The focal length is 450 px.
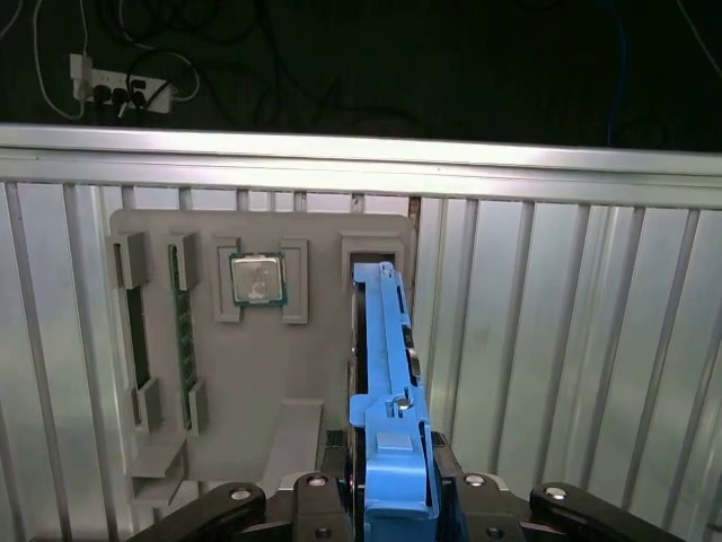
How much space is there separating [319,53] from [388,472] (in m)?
1.08

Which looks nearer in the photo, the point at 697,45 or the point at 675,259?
the point at 675,259

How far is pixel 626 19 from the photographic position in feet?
3.32

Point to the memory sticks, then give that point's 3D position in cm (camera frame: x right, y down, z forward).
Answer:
(182,323), at (-12.4, 3.2, 30.7)

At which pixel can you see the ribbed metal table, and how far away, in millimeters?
[563,374], 348 millimeters

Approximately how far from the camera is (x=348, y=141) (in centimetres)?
29.8

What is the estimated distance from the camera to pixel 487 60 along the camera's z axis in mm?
1031

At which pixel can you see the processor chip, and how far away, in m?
(257, 279), 0.303 m

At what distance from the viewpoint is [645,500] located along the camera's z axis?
1.246ft

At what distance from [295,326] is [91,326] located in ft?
0.51

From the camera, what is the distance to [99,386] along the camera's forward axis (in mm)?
344

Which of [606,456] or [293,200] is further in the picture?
[606,456]

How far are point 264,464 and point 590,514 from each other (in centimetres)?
30.6

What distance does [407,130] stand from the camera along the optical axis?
1.07 meters

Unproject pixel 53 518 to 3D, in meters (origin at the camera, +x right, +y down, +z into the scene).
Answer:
(-0.260, 0.205, 0.373)

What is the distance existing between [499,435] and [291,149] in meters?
0.27

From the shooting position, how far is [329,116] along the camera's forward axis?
1062mm

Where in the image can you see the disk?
[382,350]

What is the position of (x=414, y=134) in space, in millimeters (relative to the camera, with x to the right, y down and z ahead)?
(129, -342, 1075)

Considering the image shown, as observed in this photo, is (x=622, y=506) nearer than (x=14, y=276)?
No

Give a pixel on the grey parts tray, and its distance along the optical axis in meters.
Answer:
(304,383), 0.337 meters

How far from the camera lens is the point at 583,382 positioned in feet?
1.15
